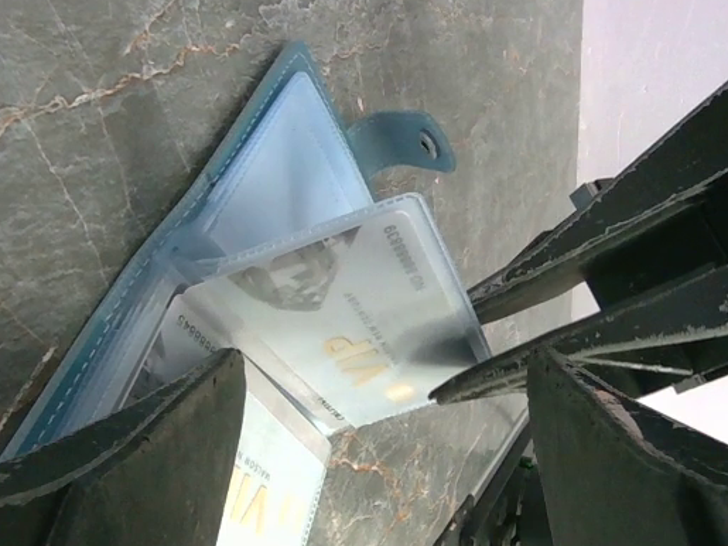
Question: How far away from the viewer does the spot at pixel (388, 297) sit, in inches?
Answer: 5.8

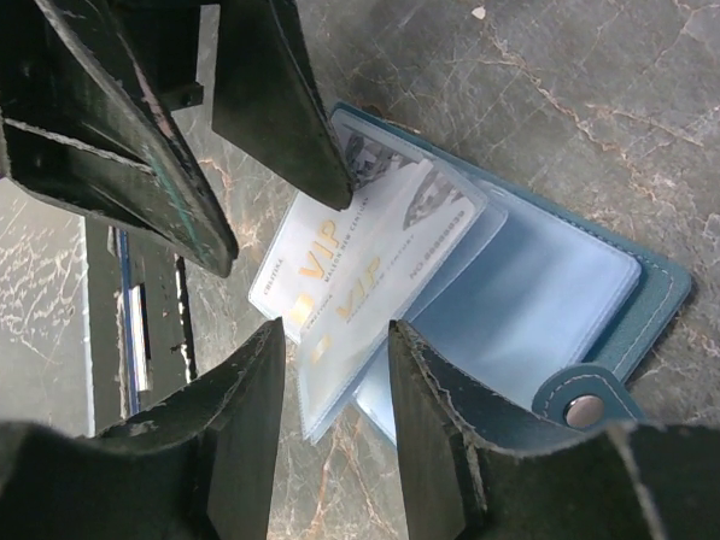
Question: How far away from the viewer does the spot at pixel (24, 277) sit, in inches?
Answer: 18.8

